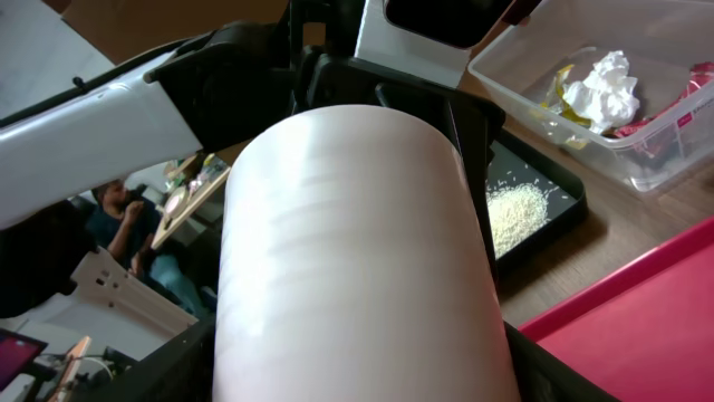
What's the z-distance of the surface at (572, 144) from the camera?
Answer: Close to 413 mm.
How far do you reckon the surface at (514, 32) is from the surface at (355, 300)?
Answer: Estimated: 615 mm.
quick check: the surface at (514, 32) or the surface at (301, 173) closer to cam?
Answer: The nearer one is the surface at (301, 173).
